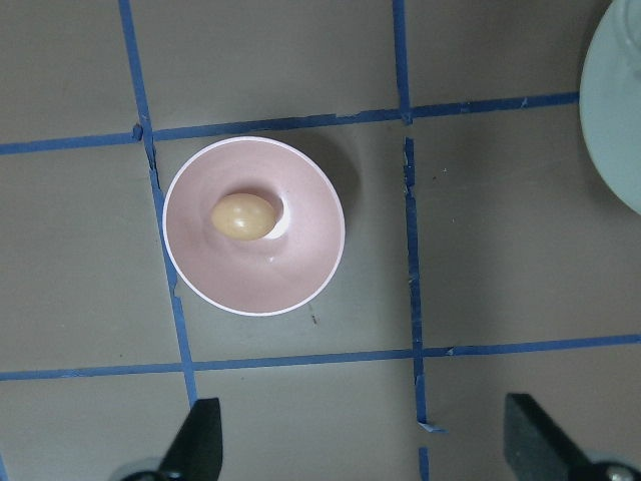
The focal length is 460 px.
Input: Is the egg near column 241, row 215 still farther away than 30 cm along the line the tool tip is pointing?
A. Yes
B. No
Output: B.
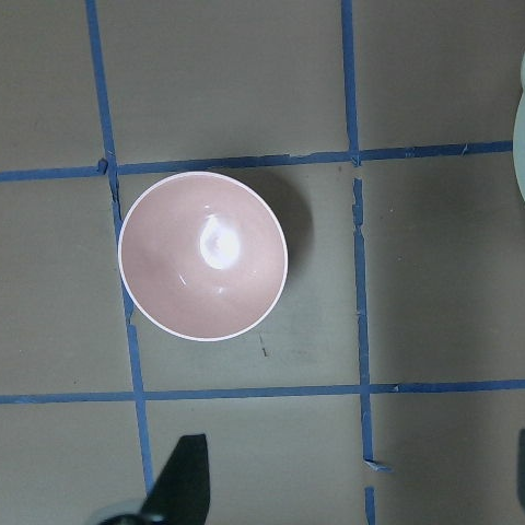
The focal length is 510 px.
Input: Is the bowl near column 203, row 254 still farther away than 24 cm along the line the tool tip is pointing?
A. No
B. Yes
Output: B.
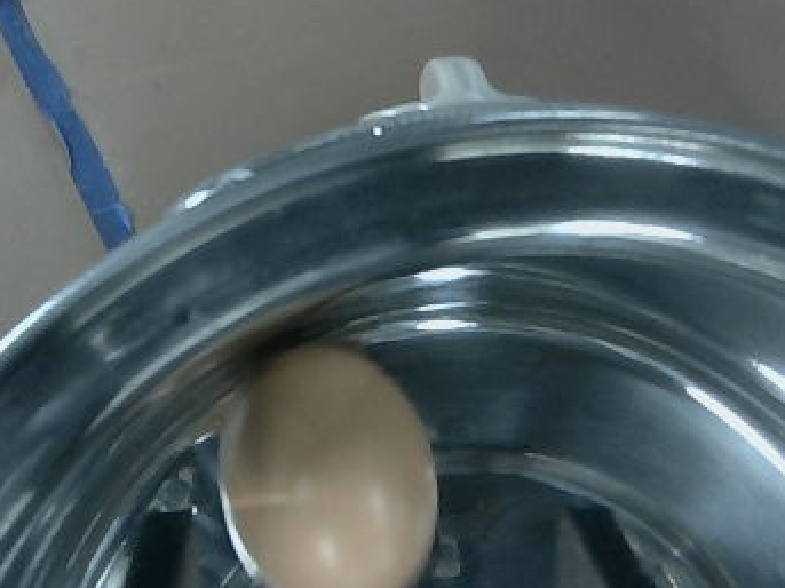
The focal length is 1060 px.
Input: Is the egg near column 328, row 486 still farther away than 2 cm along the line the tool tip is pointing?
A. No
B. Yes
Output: B.
